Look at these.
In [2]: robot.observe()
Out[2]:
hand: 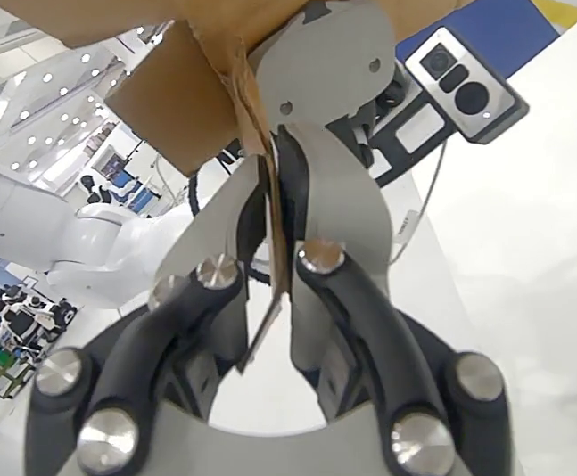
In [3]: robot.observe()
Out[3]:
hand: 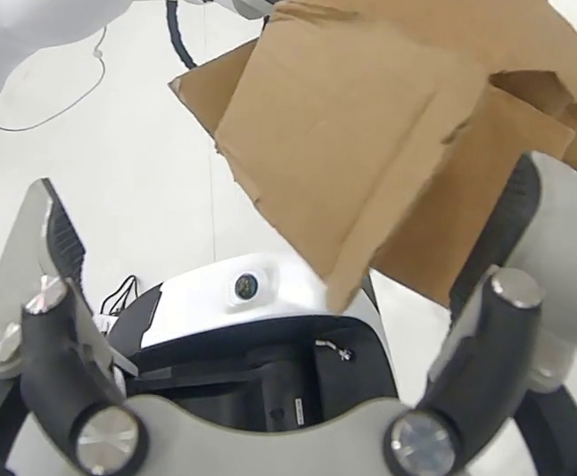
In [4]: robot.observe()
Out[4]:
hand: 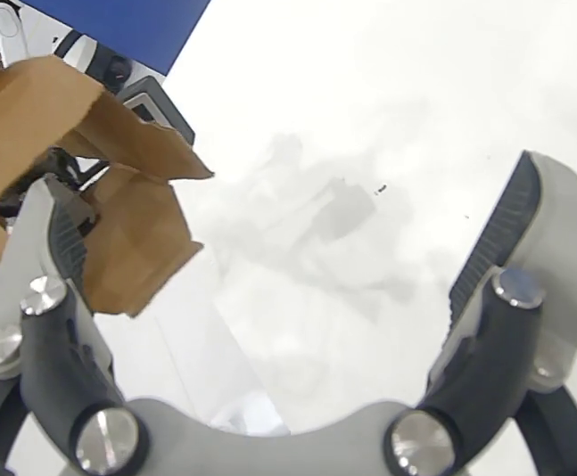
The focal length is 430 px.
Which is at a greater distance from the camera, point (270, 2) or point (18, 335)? Looks like point (270, 2).
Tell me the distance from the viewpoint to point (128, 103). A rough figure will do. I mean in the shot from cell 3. Approximately 2009 millimeters.
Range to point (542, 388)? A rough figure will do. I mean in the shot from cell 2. It's 337 millimeters away.
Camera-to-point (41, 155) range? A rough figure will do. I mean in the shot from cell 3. It's roughly 2368 millimeters from the lens.
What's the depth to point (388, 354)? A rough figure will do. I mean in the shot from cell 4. Point (388, 354) sits about 353 millimeters away.
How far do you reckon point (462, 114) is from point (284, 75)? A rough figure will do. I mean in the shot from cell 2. That's roughly 129 millimeters.
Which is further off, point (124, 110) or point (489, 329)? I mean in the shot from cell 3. That's point (124, 110).
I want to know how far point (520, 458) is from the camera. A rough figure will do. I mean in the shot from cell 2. Approximately 323 millimeters.
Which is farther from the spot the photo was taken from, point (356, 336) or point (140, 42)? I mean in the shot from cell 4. Point (140, 42).
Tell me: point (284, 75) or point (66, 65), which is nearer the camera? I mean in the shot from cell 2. The nearer one is point (284, 75).
